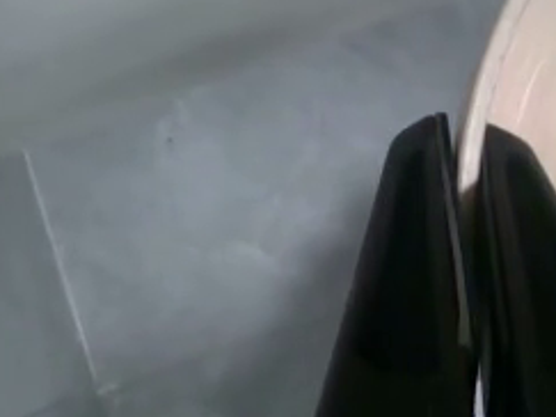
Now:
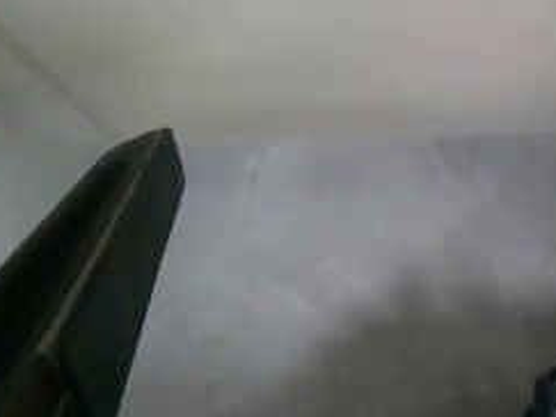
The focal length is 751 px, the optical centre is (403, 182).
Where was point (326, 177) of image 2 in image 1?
[242, 116]
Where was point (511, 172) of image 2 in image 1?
[437, 49]
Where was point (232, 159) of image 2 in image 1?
[140, 127]
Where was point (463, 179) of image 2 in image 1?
[387, 72]
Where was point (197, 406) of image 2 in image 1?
[188, 382]
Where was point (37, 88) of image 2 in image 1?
out of view
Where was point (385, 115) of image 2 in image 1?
[240, 40]
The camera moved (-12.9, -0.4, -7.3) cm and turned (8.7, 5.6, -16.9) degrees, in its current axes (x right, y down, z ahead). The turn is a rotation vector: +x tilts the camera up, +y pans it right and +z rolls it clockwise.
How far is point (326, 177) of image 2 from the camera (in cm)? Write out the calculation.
Match in image 1: (242, 116)
Lens distortion: small
With the camera's turn undone = (242, 116) rotated by (-8.7, -5.6, 16.9) degrees = (176, 173)
Shift in x = 176 − 326 = -150 px
Pixels from centre = 176 − 403 = -227 px
Depth = (focal length × move right − pixels from centre × move ahead) / shift = (751 × (-12.9) − (-227) × (-7.3)) / (-150) = (-9687.9 − 1657.1) / (-150) = -11345 / (-150) = 75.6 cm
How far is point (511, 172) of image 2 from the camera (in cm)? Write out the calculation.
Match in image 1: (437, 49)
Lens distortion: small
With the camera's turn undone = (437, 49) rotated by (-8.7, -5.6, 16.9) degrees = (385, 168)
Shift in x = 385 − 511 = -126 px
Pixels from centre = 385 − 403 = -18 px
Depth = (focal length × move right − pixels from centre × move ahead) / shift = (751 × (-12.9) − (-18) × (-7.3)) / (-126) = (-9687.9 − 131.4) / (-126) = -9819.3 / (-126) = 77.9 cm
